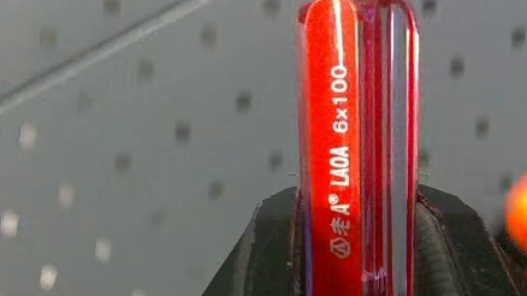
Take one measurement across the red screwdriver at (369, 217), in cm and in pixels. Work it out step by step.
Actual size ~ 1.9 cm
Edge pixels: (304, 219), (413, 217)
Apparent size = sqrt((413 - 304)**2 + (219 - 217)**2) = 109 px
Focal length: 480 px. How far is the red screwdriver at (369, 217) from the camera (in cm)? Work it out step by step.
Distance from the camera = focal length * actual size / apparent size = 480 * 1.9 / 109 = 8.4 cm
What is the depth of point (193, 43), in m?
0.18
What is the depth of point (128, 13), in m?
0.17
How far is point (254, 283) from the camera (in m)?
0.07
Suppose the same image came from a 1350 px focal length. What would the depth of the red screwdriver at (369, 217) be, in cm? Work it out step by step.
Distance from the camera = focal length * actual size / apparent size = 1350 * 1.9 / 109 = 23.5 cm
